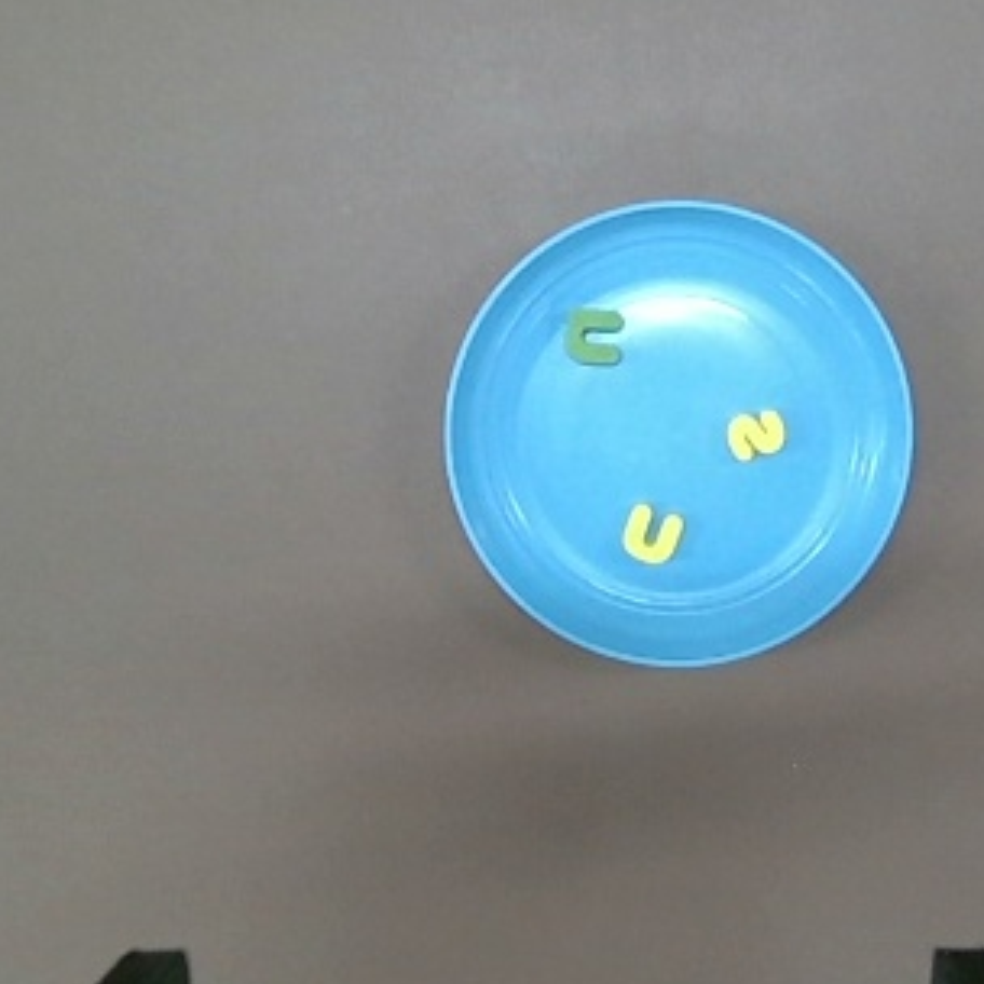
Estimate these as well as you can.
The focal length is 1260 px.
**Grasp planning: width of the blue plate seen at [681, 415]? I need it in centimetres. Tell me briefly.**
For the blue plate seen at [681, 415], the width is 19.5 cm.

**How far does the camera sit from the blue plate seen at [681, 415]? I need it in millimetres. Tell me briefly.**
The blue plate seen at [681, 415] sits 546 mm from the camera.

